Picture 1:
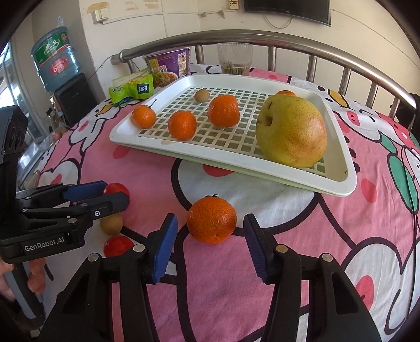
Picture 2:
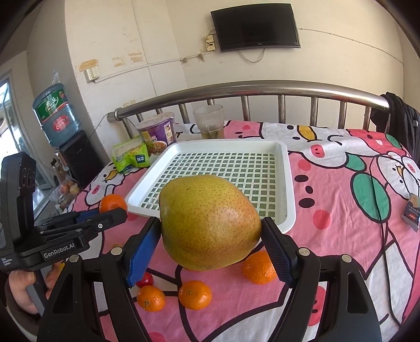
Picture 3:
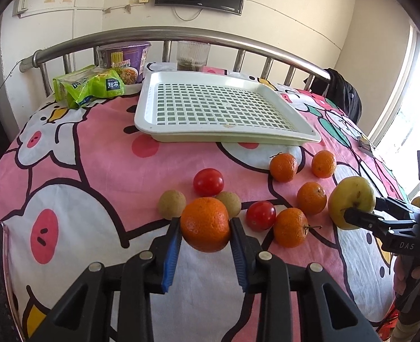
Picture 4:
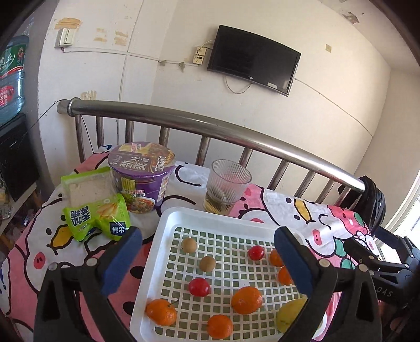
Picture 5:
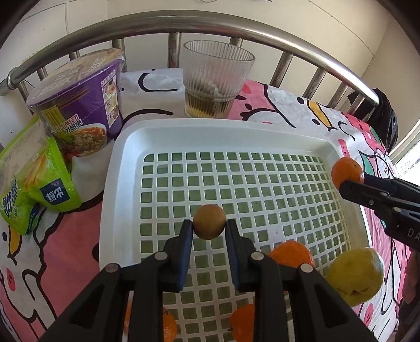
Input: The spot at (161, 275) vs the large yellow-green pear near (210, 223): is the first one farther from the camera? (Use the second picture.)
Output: yes
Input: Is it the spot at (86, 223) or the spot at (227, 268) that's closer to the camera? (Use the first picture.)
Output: the spot at (86, 223)
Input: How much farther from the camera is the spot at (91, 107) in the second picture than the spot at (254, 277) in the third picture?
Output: 64.8 cm
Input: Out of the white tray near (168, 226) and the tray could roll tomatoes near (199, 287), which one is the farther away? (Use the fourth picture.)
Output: the white tray
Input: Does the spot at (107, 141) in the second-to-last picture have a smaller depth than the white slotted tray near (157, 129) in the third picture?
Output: no
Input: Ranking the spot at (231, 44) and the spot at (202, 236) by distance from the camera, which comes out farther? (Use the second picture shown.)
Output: the spot at (231, 44)
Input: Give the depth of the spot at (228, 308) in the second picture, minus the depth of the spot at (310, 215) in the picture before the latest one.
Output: -29.8 cm
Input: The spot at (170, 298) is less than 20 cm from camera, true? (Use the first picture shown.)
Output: yes
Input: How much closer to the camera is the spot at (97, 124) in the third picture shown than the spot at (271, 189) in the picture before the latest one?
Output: 35.4 cm
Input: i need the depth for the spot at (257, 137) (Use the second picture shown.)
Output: around 47.2 cm
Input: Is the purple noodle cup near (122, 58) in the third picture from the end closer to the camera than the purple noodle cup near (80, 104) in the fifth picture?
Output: no
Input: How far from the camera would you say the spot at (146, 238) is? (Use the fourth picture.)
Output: around 26.2 cm
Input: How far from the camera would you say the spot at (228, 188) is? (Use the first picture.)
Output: around 16.5 cm
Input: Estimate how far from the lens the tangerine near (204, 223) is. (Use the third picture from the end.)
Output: around 9.8 cm
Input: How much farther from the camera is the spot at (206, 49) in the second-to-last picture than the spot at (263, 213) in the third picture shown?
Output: 91.2 cm
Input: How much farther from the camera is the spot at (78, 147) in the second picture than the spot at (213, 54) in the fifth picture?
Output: 57.4 cm
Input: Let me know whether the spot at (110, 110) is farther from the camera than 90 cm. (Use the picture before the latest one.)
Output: no
